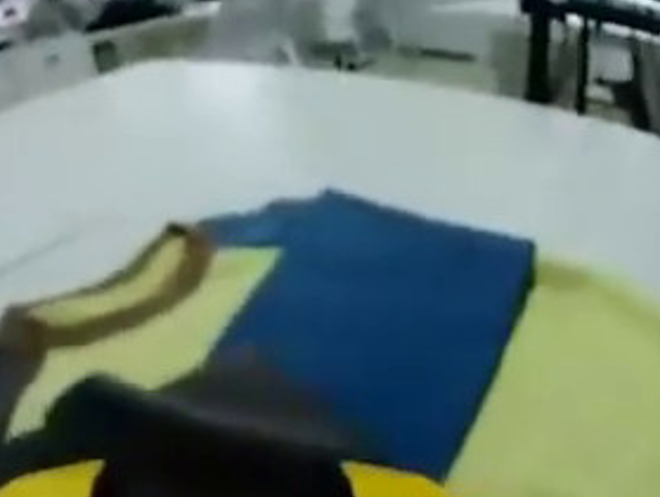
<question>depth of the surface at (192, 424)
Options: 15.7 cm | 25.0 cm</question>
<answer>15.7 cm</answer>
<question>How far is it from the surface at (497, 22) over to the surface at (521, 169)?
Options: 169.2 cm | 89.4 cm</question>
<answer>169.2 cm</answer>
<question>How far is the surface at (521, 169) from where the picture was taken?
Options: 18.7 cm | 39.4 cm</question>
<answer>39.4 cm</answer>
<question>Depth comparison between the surface at (497, 22) and the surface at (590, 133): which is farther?
Options: the surface at (497, 22) | the surface at (590, 133)</question>
<answer>the surface at (497, 22)</answer>
<question>Verify: the surface at (502, 493) has smaller depth from the camera than the surface at (22, 285).
Options: No | Yes</question>
<answer>Yes</answer>
<question>Determine the distance from the surface at (637, 244) to the surface at (502, 493).
Options: 50.3 cm | 21.6 cm | 14.1 cm | 32.9 cm</question>
<answer>21.6 cm</answer>
